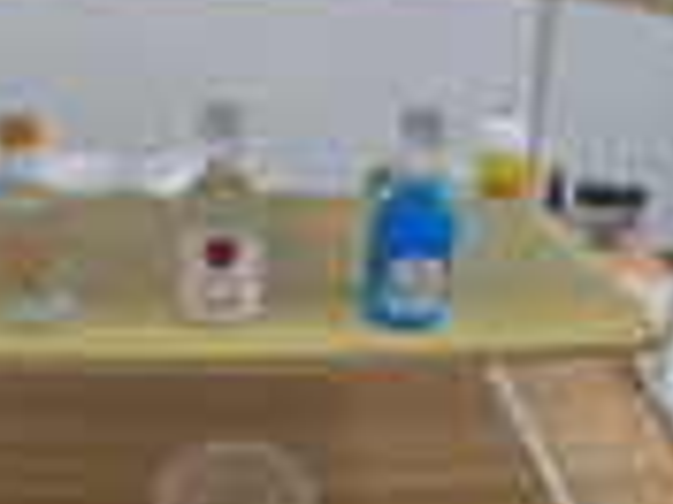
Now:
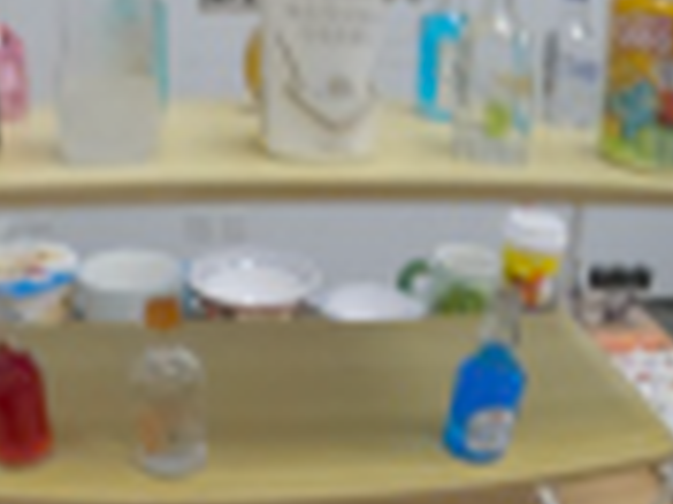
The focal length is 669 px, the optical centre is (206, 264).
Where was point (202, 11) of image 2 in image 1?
out of view
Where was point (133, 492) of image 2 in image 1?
out of view
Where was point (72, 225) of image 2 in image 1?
hidden
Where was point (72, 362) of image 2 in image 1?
out of view
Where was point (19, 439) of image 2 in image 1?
out of view
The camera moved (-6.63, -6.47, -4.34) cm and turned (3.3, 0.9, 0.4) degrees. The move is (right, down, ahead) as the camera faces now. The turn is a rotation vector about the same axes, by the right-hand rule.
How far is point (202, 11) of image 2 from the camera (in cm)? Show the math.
Same point in image 1: out of view, so can't triangulate
Estimated depth ≈ 195.3 cm
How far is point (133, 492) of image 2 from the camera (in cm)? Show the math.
Same point in image 1: out of view, so can't triangulate
Estimated depth ≈ 33.5 cm
